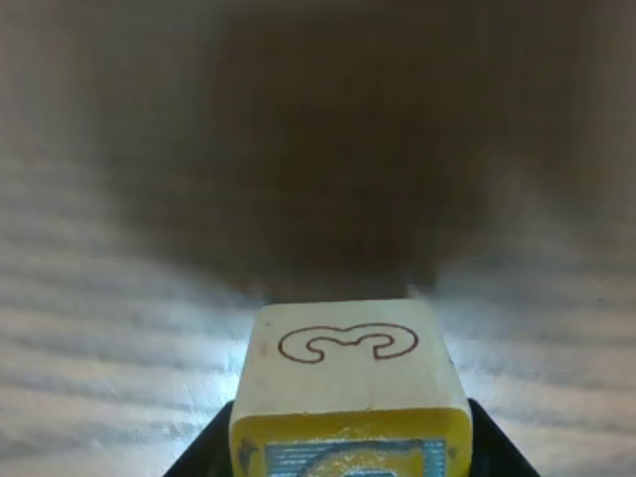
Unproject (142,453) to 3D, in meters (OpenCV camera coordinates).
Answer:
(-0.040, 0.049, 0.130)

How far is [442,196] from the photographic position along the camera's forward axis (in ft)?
0.37

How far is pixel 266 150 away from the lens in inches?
4.37

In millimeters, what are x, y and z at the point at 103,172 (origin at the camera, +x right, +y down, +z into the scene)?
(-43, -13, 113)

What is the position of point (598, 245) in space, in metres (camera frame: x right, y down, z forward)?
(0.058, 0.001, 0.114)

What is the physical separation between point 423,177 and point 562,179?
28 mm

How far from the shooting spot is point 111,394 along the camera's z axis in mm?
126

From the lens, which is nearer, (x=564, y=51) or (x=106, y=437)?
(x=564, y=51)

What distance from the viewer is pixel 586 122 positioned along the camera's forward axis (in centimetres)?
10.8

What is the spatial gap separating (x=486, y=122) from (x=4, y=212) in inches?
3.86

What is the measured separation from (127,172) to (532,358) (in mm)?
94

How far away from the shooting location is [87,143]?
0.367 ft

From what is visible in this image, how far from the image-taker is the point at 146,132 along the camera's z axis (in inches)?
4.37

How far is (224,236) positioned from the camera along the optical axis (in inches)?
4.57

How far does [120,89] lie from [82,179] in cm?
2.0

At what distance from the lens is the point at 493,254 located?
115 millimetres

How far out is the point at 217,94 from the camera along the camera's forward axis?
109 mm

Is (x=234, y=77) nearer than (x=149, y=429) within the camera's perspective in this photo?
Yes

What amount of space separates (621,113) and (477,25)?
33 millimetres

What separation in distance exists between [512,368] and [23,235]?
0.11 meters
